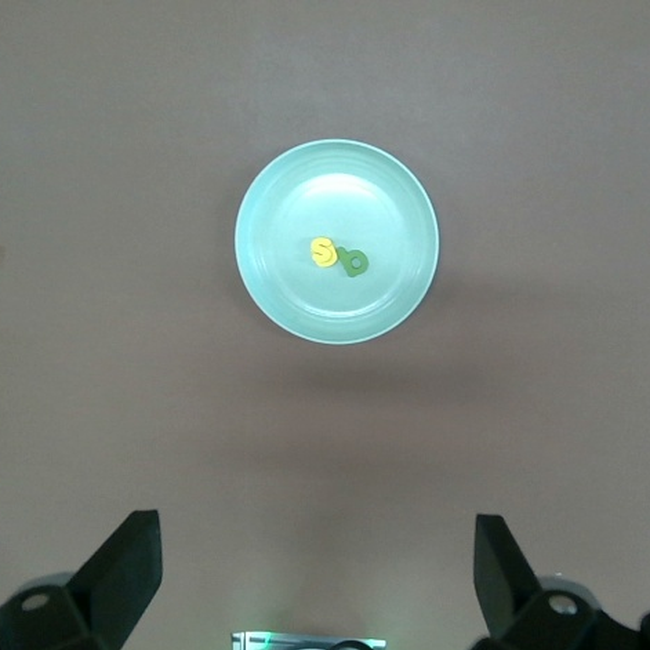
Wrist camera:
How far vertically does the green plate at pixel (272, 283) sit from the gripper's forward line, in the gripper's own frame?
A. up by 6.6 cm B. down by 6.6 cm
A.
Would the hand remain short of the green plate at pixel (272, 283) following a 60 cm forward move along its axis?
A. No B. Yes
A.
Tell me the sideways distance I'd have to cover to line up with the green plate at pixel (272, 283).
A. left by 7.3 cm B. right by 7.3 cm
A.
